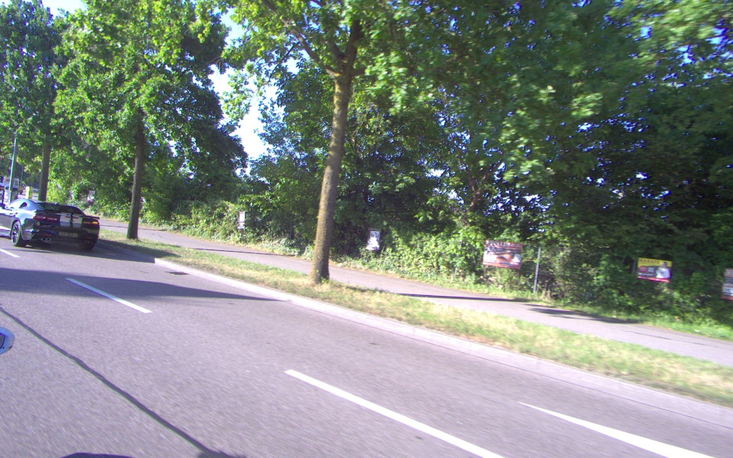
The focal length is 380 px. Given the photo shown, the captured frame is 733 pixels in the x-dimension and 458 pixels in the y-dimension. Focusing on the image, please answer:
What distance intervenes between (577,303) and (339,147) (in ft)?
28.5

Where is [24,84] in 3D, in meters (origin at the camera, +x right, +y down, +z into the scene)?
(-16.37, -7.12, 17.94)

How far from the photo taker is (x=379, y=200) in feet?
50.9

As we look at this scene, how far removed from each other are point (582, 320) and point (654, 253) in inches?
156

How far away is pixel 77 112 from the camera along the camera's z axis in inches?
545

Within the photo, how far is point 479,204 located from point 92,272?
12983 millimetres

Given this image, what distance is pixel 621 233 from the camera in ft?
36.1

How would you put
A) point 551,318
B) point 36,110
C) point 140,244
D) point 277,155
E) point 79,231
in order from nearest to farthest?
1. point 551,318
2. point 79,231
3. point 140,244
4. point 277,155
5. point 36,110

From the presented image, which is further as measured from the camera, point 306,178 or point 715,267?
point 306,178

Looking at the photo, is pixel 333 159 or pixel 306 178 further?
pixel 306 178

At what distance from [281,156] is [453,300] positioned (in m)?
9.79

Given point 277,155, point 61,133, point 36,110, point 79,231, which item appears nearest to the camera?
point 79,231

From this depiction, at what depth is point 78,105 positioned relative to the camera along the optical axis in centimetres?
1384

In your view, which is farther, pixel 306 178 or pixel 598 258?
pixel 306 178

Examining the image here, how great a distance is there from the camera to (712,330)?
9283 millimetres

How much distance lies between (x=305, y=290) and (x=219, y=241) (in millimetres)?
12798

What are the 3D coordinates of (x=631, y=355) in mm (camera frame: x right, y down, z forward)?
(4545, 1927, 6507)

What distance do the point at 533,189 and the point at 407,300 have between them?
25.5ft

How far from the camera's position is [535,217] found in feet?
50.3

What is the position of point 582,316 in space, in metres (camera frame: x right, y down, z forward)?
(5.69, 1.97, 10.02)

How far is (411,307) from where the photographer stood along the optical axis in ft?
27.8

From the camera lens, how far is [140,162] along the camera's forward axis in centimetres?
1492

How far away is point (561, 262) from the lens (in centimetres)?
1210
